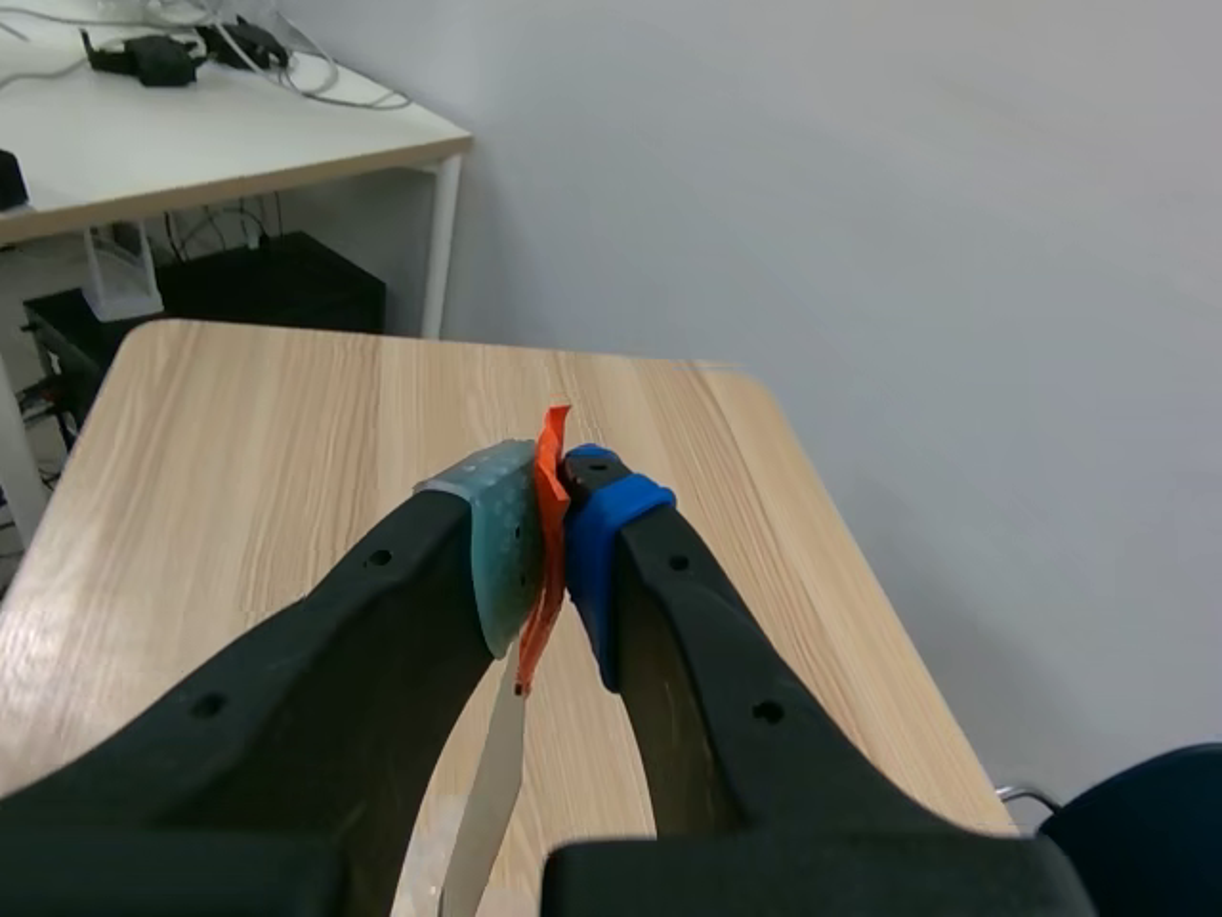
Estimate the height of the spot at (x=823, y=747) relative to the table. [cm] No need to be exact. 36 cm
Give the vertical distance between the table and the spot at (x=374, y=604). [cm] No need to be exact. 35 cm
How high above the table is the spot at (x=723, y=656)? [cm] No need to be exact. 36 cm
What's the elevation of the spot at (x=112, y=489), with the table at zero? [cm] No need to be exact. 0 cm
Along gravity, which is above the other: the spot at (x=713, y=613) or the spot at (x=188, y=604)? the spot at (x=713, y=613)
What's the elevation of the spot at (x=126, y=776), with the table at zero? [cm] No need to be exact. 35 cm
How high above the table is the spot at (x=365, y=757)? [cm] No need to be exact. 34 cm
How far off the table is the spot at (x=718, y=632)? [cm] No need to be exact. 36 cm
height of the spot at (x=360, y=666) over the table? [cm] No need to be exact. 34 cm
